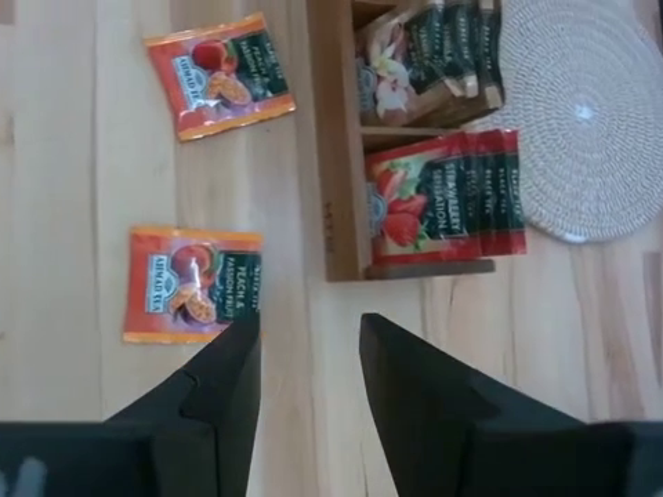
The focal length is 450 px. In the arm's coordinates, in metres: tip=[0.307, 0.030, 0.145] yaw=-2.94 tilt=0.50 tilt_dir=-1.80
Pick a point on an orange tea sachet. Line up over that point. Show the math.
Orange tea sachet: pixel (216, 62)
Going straight down, the gripper lands at: (225, 308)
Error right in the picture ~ -0.007 m
Error up in the picture ~ 0.148 m
Picture right, in the arm's axes = (cos(yaw), sin(yaw)) = (cos(-2.94), sin(-2.94)) = (-0.980, -0.200)
Picture up, in the arm's axes = (-sin(yaw), cos(yaw)) = (0.200, -0.980)
Move = error right * picture right + error up * picture up = -0.007 * (-0.980, -0.200) + 0.148 * (0.200, -0.980) = (0.036, -0.144) m
New position = tip + move = (0.307, 0.030) + (0.036, -0.144) = (0.343, -0.114) m
Distance to move = sqrt(0.036**2 + (-0.144)**2) = 0.148 m
Lined up already (within 0.02 m)? 0.148 >= 0.02, so no
